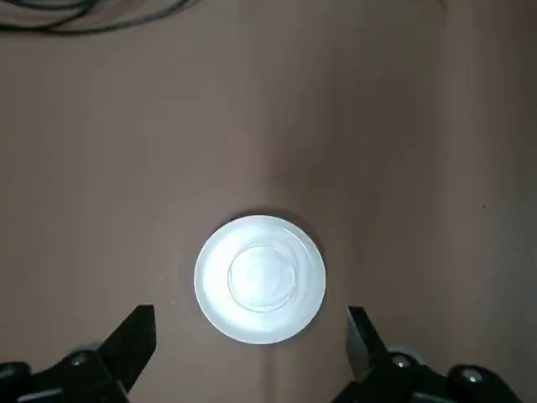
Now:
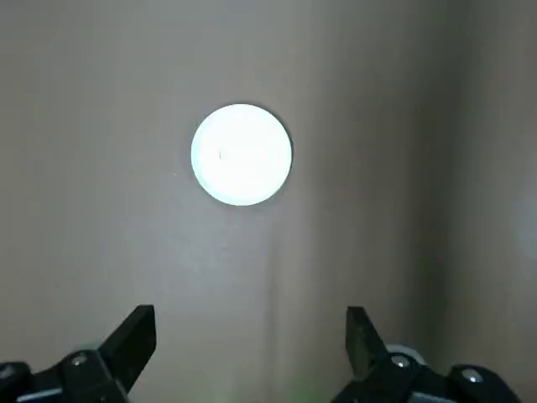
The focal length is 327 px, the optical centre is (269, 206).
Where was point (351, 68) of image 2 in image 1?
[397, 160]
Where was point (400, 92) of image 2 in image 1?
[461, 187]
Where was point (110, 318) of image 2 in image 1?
out of view
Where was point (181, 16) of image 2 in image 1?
[176, 106]
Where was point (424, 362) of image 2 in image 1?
on the gripper
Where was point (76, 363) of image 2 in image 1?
on the gripper
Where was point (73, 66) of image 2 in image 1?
[41, 174]
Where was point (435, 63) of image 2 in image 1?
[505, 148]
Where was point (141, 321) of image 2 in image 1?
on the gripper
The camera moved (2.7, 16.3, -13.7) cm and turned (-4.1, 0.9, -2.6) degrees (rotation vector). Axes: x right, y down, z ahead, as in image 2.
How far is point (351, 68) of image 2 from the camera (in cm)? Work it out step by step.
In image 1: (397, 160)
Lens distortion: small
With the camera's turn undone = (397, 160) rotated by (4.1, -0.9, 2.6) degrees = (395, 142)
Shift in y = 142 − 68 = 74 px
Pixels from centre = 142 − 206 = -64 px
Depth = (focal length × move down − pixels from centre × move ahead) ÷ shift = (327 × 16.3 − (-64) × (-13.7)) ÷ 74 = (5330.1 − 876.8) ÷ 74 = 4453.3 ÷ 74 = 60.2 cm
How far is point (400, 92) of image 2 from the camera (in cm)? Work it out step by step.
In image 1: (461, 187)
Lens distortion: small
With the camera's turn undone = (461, 187) rotated by (4.1, -0.9, 2.6) degrees = (456, 172)
Shift in y = 172 − 92 = 80 px
Pixels from centre = 172 − 206 = -34 px
Depth = (focal length × move down − pixels from centre × move ahead) ÷ shift = (327 × 16.3 − (-34) × (-13.7)) ÷ 80 = (5330.1 − 465.8) ÷ 80 = 4864.3 ÷ 80 = 60.8 cm
